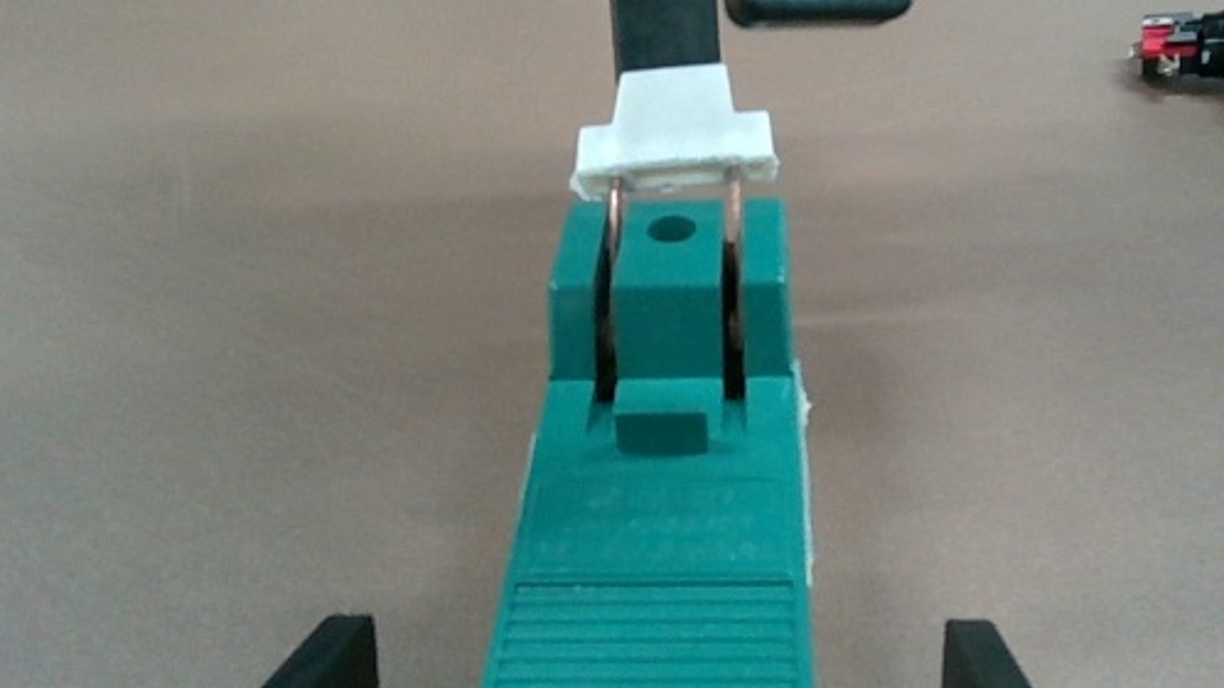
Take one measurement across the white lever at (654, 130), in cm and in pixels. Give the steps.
Real span ≈ 3.7 cm
Opposite edges: (578, 139), (768, 118)
Apparent span = √((768 - 578)² + (139 - 118)²) = 191 px
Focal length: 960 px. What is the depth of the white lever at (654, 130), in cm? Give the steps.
Depth = focal length × real span / apparent span = 960 × 3.7 / 191 = 18.6 cm
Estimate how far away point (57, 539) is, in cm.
17.6
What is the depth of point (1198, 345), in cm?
21.7
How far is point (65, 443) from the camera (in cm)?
19.6
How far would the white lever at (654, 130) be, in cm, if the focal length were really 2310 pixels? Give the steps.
Depth = focal length × real span / apparent span = 2310 × 3.7 / 191 = 44.7 cm
